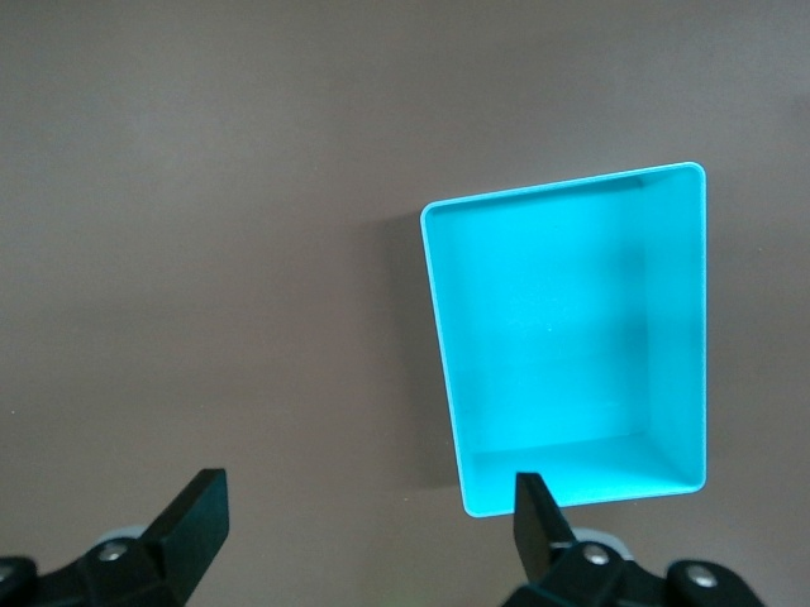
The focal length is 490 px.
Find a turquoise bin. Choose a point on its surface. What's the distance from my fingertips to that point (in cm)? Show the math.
Where the fingertips would meet: at (375, 483), depth ≈ 16.4 cm
Turquoise bin: at (570, 283), depth ≈ 53.4 cm
Ahead = object depth − fingertip depth = 53.4 − 16.4 = 37.0 cm
Right of the fingertips ≈ 18.7 cm
Down from the fingertips ≈ -8.3 cm
Straight-line distance = √(ahead² + right² + down²) = √(37.0² + 18.7² + (-8.3)²) = 42.3 cm
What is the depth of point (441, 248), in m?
0.53
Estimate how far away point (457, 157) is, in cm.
50.6
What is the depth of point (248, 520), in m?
0.62
